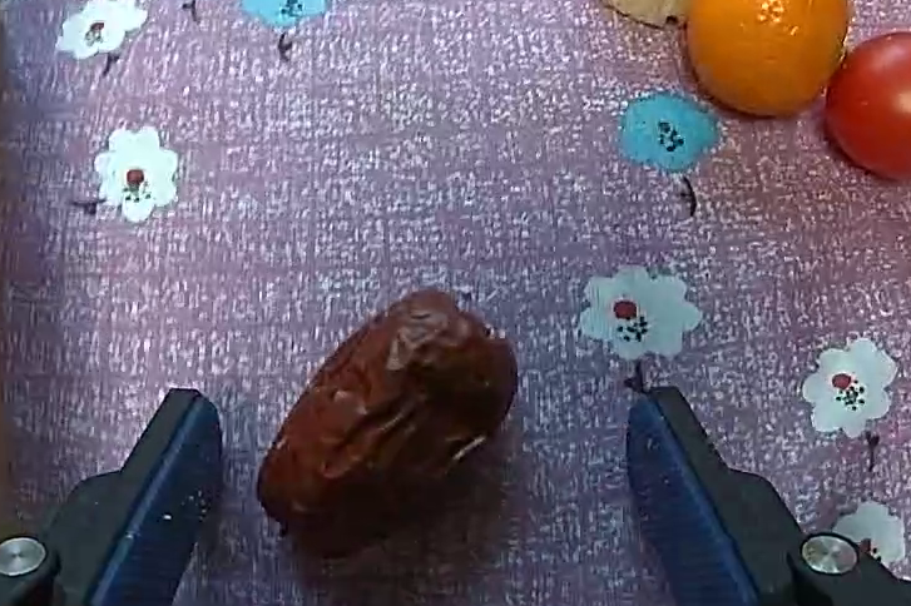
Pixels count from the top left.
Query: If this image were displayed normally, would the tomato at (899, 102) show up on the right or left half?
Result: Right.
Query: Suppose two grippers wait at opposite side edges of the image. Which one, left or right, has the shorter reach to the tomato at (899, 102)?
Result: Right.
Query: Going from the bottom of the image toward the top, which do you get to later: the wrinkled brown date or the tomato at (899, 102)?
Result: The tomato.
